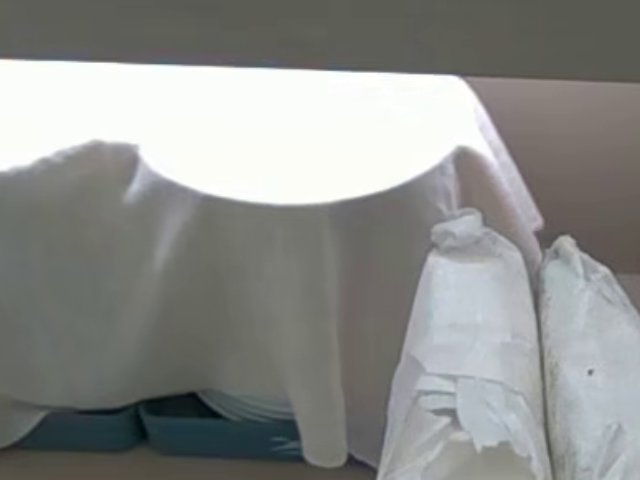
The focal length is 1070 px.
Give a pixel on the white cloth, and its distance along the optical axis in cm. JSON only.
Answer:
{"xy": [40, 249], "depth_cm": 79.1}

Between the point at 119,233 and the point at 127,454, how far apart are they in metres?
0.21

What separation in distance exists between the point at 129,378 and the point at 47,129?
191mm

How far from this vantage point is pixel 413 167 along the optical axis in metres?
0.75

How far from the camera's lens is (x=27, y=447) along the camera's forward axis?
2.922ft

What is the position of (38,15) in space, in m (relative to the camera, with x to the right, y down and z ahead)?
(-0.136, -0.109, 0.558)

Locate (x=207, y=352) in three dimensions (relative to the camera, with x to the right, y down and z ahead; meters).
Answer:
(-0.082, 0.085, 0.807)

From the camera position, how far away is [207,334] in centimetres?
79.3

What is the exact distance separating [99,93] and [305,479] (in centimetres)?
33.4

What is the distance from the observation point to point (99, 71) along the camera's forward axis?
2.727 feet

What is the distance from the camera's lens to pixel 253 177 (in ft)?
2.43

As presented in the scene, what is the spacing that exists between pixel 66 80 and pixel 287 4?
34.0 cm

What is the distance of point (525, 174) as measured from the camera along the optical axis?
1.01m

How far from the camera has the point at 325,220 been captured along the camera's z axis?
722mm

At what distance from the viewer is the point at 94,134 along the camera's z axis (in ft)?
2.56
